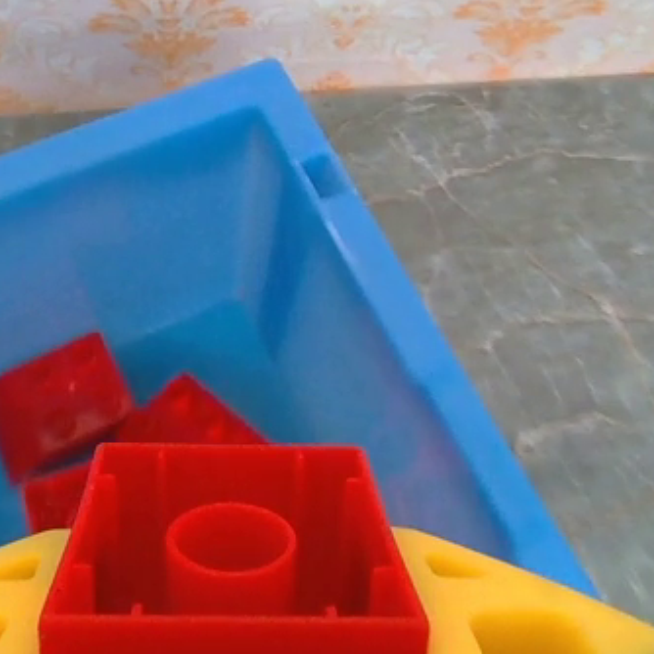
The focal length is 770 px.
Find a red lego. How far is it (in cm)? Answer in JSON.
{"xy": [222, 584], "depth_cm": 6.8}
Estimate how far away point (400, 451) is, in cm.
18.4
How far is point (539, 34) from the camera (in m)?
0.315
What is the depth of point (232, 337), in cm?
27.5
